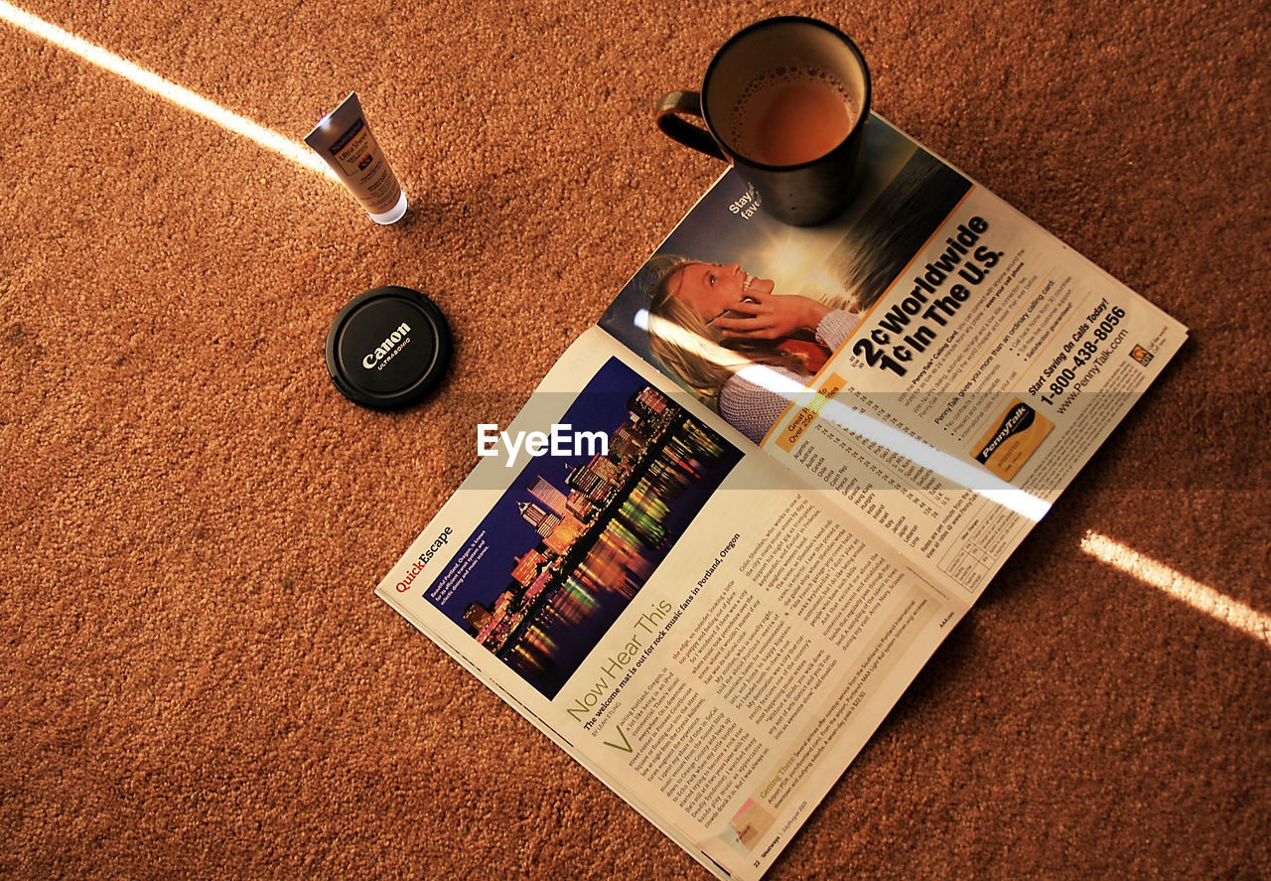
- Guess how far the black coffee mug seen at x=780, y=114 is from the lens.
- 56.0 centimeters
- Along the viewing direction, how far away is the white lotion tube seen at x=358, y=160?
- 57.5 centimeters
- Width of the black coffee mug seen at x=780, y=114 please.
- 9.1 centimeters
